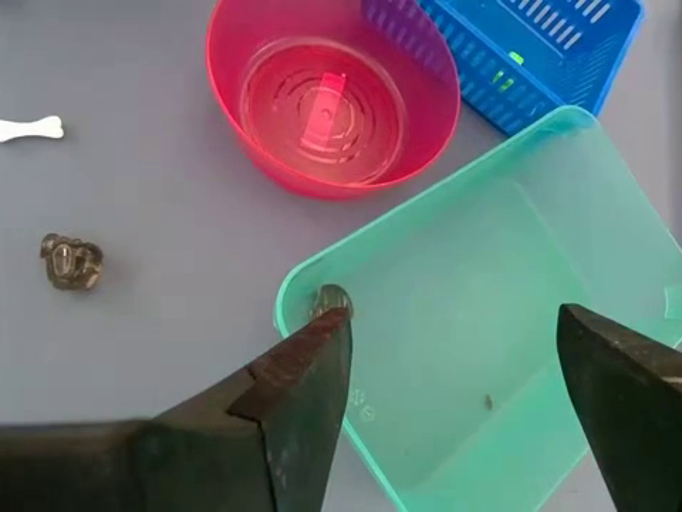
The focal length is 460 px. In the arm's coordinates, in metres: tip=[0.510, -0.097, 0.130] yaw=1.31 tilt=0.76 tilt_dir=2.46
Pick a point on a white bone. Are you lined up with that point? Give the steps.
White bone: pixel (27, 128)
Where the gripper would land, going straight down: (334, 371)
Offset right in the picture ~ -0.140 m
Offset up in the picture ~ 0.095 m
Picture right, in the arm's axes = (cos(yaw), sin(yaw)) = (cos(1.31), sin(1.31)) = (0.258, 0.966)
Picture up, in the arm's axes = (-sin(yaw), cos(yaw)) = (-0.966, 0.258)
Move = offset right * picture right + offset up * picture up = -0.140 * (0.258, 0.966) + 0.095 * (-0.966, 0.258) = (-0.128, -0.111) m
Goal = tip + move = (0.510, -0.097) + (-0.128, -0.111) = (0.382, -0.208) m
Distance to move = sqrt((-0.128)**2 + (-0.111)**2) = 0.169 m
Lined up (within 0.02 m)? 0.169 >= 0.02, so no
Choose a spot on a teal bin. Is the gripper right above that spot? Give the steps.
Teal bin: pixel (526, 327)
Where the gripper would land, going straight down: (334, 371)
Offset right in the picture ~ 0.110 m
Offset up in the picture ~ 0.027 m
Picture right, in the arm's axes = (cos(yaw), sin(yaw)) = (cos(1.31), sin(1.31)) = (0.258, 0.966)
Picture up, in the arm's axes = (-sin(yaw), cos(yaw)) = (-0.966, 0.258)
Move = offset right * picture right + offset up * picture up = 0.110 * (0.258, 0.966) + 0.027 * (-0.966, 0.258) = (0.002, 0.113) m
Goal = tip + move = (0.510, -0.097) + (0.002, 0.113) = (0.512, 0.016) m
Distance to move = sqrt(0.002**2 + 0.113**2) = 0.113 m
Lined up (within 0.02 m)? 0.113 >= 0.02, so no
